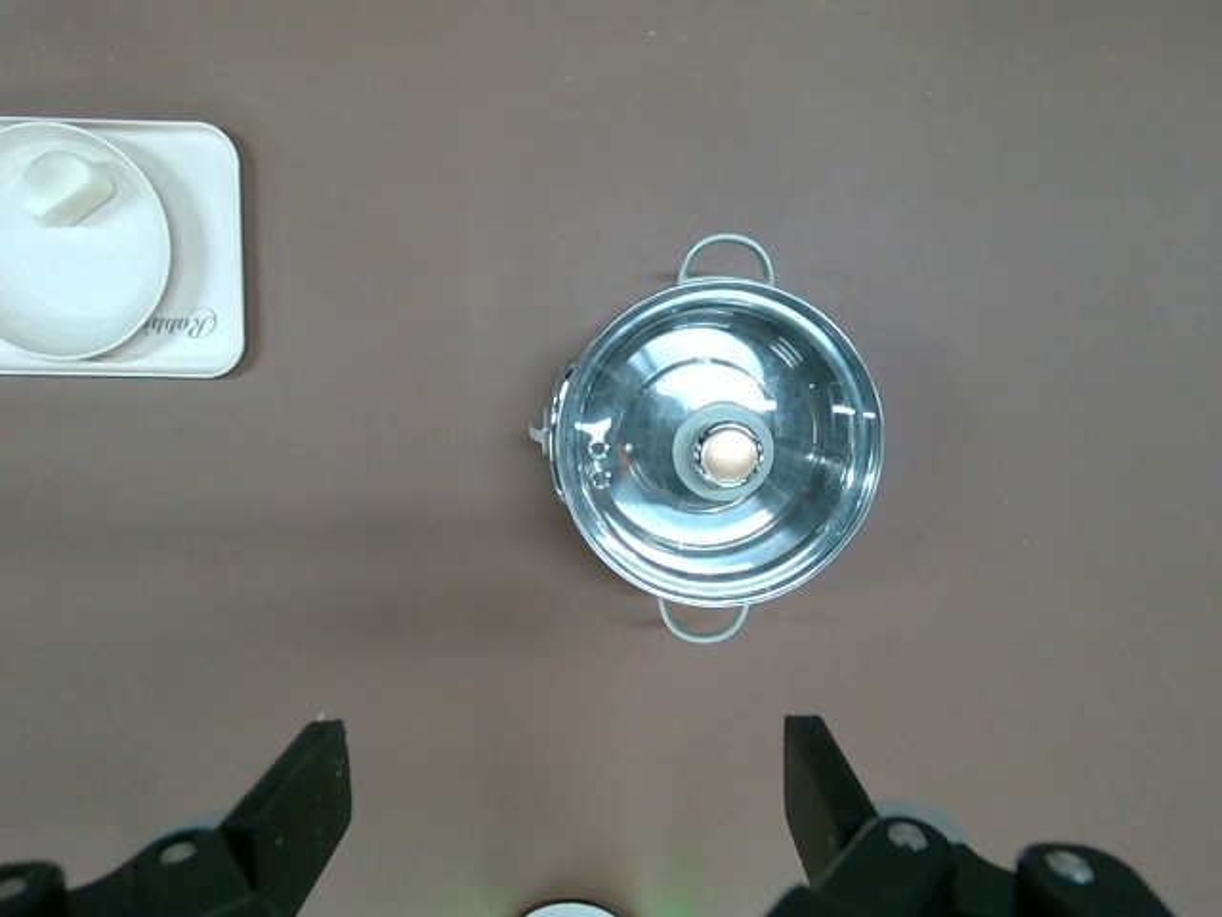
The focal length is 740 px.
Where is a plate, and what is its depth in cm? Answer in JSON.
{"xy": [83, 285], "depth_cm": 65.3}
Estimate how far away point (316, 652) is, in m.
0.692
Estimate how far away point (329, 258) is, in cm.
65.6
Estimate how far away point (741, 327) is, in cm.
58.6
